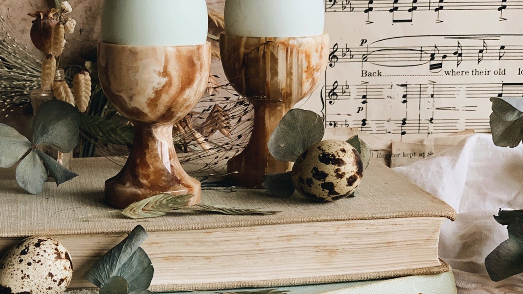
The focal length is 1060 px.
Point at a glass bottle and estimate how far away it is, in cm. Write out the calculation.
Location: (36, 105)
Endpoints: (52, 179), (55, 70)
Span in the image = √((55 - 52)² + (179 - 70)²) = 109 px
True span ≈ 5.1 cm
Distance = focal length · true span / span in the image = 1060 · 5.1 / 109 = 49.6 cm
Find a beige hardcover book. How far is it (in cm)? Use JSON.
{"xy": [203, 238], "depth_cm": 42.6}
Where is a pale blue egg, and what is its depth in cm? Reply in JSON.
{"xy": [154, 2], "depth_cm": 41.6}
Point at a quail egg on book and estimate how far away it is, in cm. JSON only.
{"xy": [32, 273], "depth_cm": 39.9}
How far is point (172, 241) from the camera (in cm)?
42.5
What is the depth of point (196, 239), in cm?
42.6
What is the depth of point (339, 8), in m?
0.564
